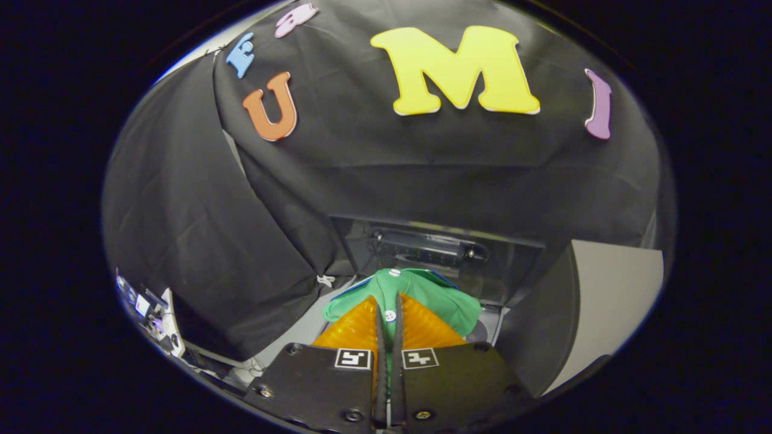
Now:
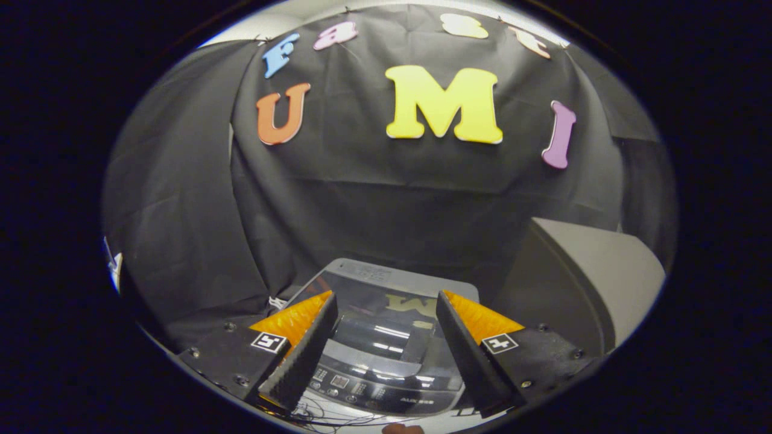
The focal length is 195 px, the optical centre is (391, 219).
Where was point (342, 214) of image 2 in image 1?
[370, 198]
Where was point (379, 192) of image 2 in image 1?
[403, 174]
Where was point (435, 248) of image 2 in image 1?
[472, 225]
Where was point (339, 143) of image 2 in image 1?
[344, 126]
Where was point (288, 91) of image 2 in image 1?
[269, 85]
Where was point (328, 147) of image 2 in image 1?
[334, 133]
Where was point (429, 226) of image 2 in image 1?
[464, 205]
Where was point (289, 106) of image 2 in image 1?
[276, 99]
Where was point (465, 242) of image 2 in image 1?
[503, 219]
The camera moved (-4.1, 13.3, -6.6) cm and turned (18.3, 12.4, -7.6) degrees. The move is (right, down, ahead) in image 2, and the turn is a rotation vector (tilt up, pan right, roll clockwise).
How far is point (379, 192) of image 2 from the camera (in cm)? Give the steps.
Same point in image 1: (403, 174)
Lens distortion: too large to triangulate
Estimated depth ~ 65.8 cm
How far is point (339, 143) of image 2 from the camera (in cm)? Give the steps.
Same point in image 1: (344, 126)
Lens distortion: too large to triangulate
Estimated depth ~ 61.8 cm
